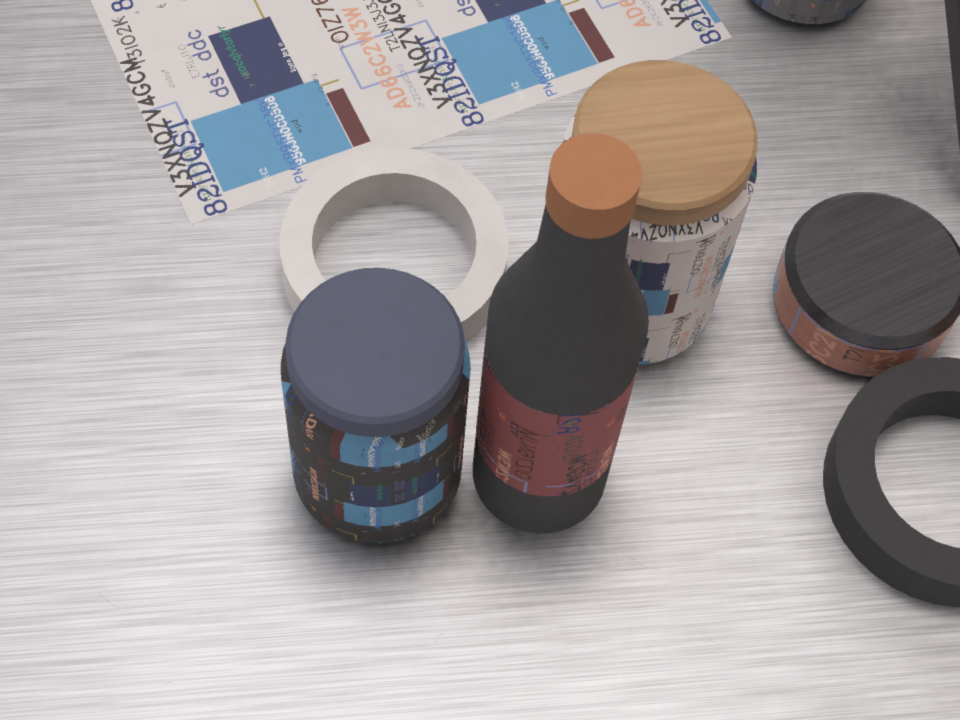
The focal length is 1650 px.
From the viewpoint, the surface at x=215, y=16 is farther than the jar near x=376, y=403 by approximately 23.4 cm.
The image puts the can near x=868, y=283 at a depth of 74.9 cm.
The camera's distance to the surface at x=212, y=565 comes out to 70.6 cm.
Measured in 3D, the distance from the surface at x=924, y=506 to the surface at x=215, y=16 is 42.9 cm.
